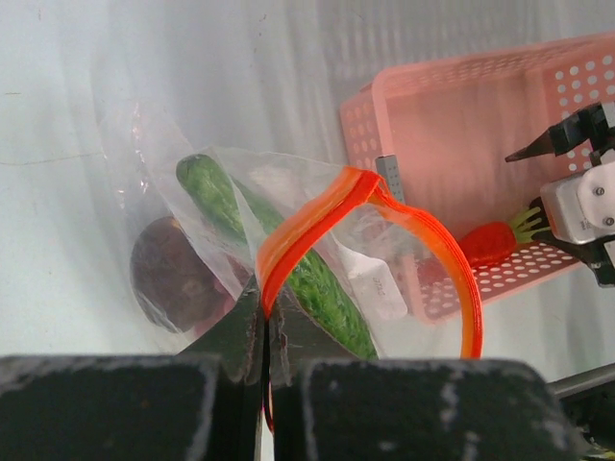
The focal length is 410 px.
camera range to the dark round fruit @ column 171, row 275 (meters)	0.31
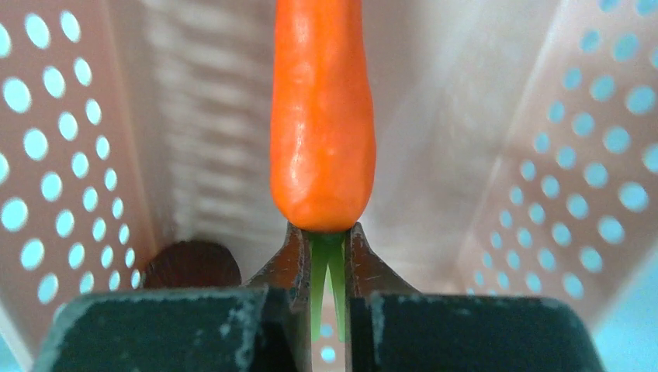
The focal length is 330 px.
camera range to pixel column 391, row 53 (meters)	0.15
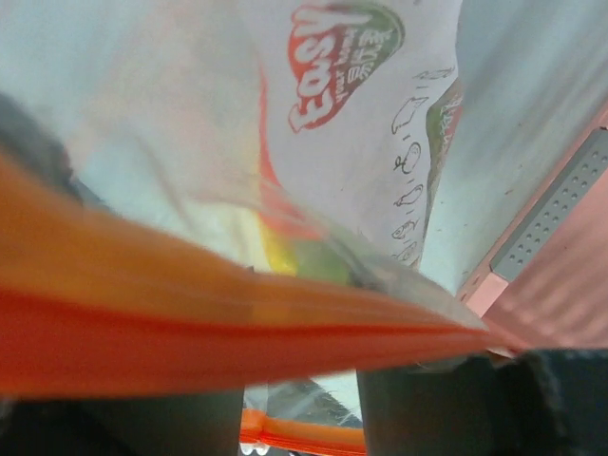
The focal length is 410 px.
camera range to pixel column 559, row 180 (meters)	0.19
